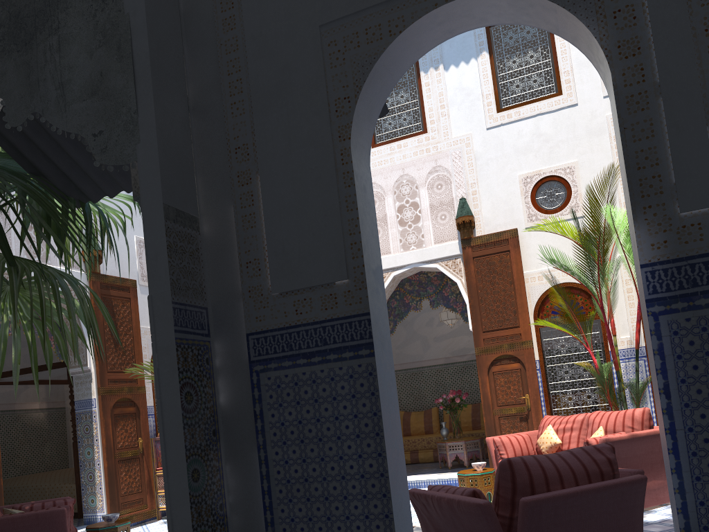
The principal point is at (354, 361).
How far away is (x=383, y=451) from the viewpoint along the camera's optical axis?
1.72m

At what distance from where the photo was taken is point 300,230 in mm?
1838

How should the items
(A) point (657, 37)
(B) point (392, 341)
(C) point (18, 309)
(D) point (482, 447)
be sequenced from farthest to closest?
(B) point (392, 341) → (D) point (482, 447) → (C) point (18, 309) → (A) point (657, 37)

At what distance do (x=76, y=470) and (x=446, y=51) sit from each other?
19.5 feet

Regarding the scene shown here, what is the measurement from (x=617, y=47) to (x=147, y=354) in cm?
591

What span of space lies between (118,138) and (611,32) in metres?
1.36

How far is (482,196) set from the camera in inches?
247

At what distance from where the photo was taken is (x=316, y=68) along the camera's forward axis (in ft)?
6.01

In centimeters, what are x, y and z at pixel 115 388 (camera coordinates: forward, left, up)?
(599, 236, -27)

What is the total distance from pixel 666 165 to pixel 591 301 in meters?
4.67

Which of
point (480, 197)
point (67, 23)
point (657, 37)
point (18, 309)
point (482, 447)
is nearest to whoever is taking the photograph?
point (657, 37)

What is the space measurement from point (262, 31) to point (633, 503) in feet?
6.95

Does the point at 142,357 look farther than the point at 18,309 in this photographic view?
Yes

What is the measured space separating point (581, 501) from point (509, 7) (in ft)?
5.28

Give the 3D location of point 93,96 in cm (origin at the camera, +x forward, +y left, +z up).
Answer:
(180, 78, 79)

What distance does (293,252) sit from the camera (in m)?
1.84

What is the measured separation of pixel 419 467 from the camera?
7.72 meters

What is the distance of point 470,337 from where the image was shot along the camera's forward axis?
8596 mm

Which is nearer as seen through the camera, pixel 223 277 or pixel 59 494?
pixel 223 277

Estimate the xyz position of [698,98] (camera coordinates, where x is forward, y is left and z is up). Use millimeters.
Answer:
(1445, -819, 628)

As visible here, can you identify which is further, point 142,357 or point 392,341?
point 392,341

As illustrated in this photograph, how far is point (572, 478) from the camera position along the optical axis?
227 centimetres

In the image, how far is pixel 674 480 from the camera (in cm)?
145
